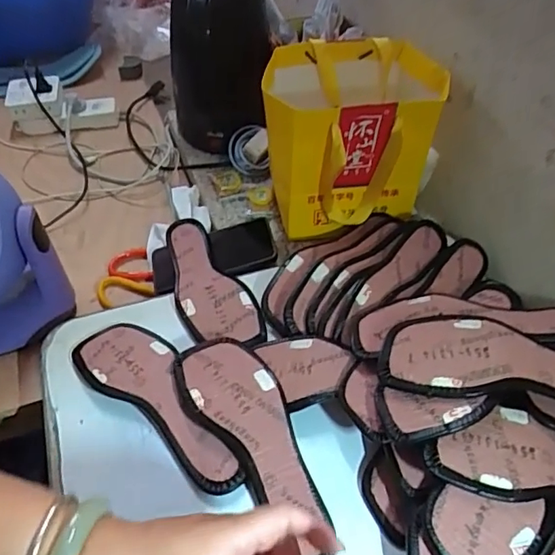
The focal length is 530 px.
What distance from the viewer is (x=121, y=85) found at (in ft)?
3.365

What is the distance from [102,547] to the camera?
276 mm

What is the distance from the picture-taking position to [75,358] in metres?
0.559

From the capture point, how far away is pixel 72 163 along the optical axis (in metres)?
0.855

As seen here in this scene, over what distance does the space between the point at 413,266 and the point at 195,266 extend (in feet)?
0.870

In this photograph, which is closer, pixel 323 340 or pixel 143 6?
pixel 323 340

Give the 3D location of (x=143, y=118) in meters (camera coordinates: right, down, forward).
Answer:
(-0.241, -0.286, 0.951)

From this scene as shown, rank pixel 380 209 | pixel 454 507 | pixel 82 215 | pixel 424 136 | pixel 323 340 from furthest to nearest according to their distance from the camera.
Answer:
pixel 82 215 > pixel 380 209 > pixel 424 136 > pixel 323 340 > pixel 454 507

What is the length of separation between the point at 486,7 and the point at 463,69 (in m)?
0.077

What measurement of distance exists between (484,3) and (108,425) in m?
0.608

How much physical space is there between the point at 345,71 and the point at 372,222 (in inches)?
8.09

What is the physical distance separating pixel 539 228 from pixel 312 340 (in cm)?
27.6

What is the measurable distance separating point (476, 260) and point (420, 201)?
0.483 ft

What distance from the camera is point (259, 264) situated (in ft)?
2.144

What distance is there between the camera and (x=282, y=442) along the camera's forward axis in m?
0.481

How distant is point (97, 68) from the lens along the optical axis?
1.026m

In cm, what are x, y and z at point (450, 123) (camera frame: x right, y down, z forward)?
(21.9, -19.5, 67.0)

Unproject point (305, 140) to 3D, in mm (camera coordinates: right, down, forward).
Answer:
(32, -155, 599)

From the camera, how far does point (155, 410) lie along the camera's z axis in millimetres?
512

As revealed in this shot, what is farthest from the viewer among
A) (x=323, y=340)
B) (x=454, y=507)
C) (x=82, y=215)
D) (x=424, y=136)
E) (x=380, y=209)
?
(x=82, y=215)

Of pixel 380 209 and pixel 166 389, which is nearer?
pixel 166 389

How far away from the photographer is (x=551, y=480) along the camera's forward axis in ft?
1.389

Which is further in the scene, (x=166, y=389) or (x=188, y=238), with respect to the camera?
(x=188, y=238)
